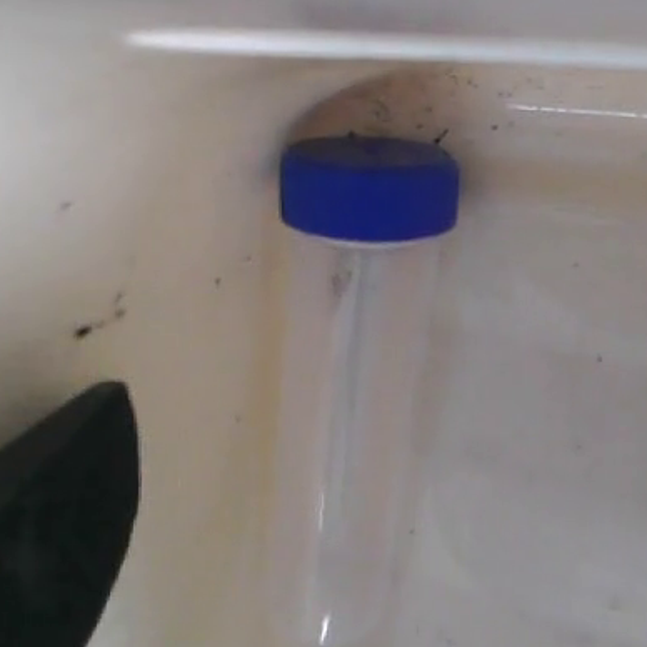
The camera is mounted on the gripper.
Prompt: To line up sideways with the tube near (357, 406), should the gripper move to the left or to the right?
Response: left

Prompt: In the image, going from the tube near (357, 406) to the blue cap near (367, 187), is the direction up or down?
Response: up

